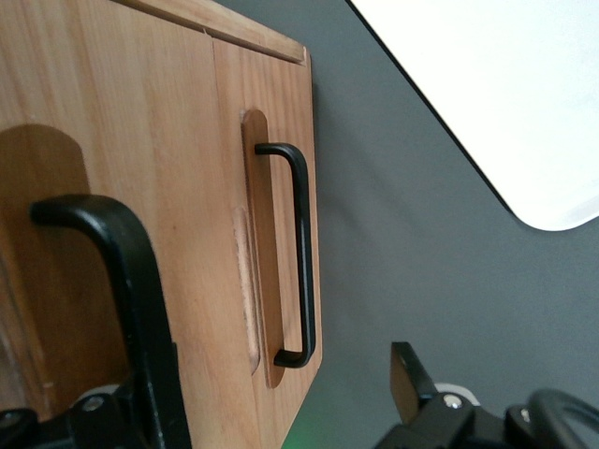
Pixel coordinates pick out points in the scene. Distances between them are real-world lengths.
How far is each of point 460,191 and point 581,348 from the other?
0.597 feet

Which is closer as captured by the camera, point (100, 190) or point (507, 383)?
point (100, 190)

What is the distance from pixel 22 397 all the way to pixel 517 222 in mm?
346

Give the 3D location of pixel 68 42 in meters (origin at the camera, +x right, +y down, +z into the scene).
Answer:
(-0.076, -0.059, 0.115)

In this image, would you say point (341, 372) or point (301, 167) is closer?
point (301, 167)

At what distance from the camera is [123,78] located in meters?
0.136

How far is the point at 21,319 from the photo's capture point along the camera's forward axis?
10.1 centimetres

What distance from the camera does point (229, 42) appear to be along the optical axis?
0.717 ft

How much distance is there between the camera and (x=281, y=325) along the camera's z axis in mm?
287

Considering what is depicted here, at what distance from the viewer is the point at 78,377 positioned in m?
0.118

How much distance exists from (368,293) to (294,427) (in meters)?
0.237

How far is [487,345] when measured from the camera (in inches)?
14.07

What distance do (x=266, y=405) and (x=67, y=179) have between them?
0.225m

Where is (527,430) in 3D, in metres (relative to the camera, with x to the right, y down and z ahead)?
(0.053, 0.049, 0.085)

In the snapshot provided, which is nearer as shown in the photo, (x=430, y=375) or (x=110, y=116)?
(x=110, y=116)

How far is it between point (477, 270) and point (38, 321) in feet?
1.108

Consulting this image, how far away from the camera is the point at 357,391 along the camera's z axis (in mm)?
431

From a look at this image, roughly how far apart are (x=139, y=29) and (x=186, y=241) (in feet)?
0.306

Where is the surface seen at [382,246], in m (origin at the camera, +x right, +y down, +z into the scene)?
(0.080, 0.022, 0.367)

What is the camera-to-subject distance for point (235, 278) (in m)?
0.223

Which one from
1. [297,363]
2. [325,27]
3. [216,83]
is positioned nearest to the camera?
[216,83]

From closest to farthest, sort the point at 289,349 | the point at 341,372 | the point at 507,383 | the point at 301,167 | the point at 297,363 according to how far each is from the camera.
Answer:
1. the point at 301,167
2. the point at 297,363
3. the point at 289,349
4. the point at 507,383
5. the point at 341,372

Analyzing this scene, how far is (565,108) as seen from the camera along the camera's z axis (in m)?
0.278
